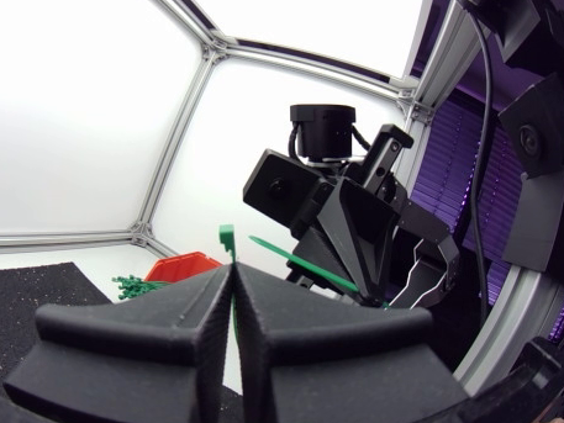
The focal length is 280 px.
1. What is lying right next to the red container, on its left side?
A bunch of thin green pieces is next to the red container.
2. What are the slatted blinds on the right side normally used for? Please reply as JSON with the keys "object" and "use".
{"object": "slatted blinds", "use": "covering a window to control light and privacy"}
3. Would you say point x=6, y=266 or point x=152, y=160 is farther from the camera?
Point x=152, y=160.
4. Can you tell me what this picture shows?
It shows a close-up view past dark gripper fingers of a black robotic arm, some green items and a red container inside a metal-framed enclosure with white panels.
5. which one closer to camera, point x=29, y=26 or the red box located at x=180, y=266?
Point x=29, y=26.
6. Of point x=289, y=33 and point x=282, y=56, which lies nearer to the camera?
Point x=289, y=33.
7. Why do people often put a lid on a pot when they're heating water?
A lid keeps the heat in, so the water boils faster.
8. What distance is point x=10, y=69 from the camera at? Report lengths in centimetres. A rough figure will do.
30 cm.
